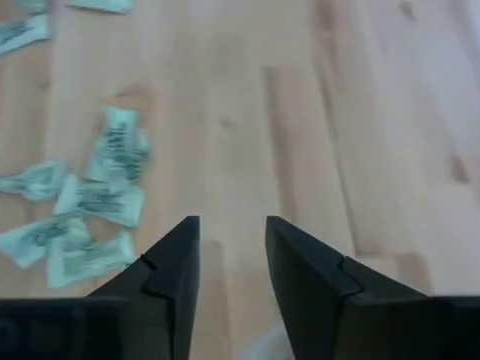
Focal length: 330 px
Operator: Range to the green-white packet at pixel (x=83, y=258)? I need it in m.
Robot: 0.221 m
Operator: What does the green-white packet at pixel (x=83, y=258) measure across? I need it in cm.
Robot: 2.9 cm
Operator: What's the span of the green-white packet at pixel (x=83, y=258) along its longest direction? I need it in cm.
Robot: 5.9 cm
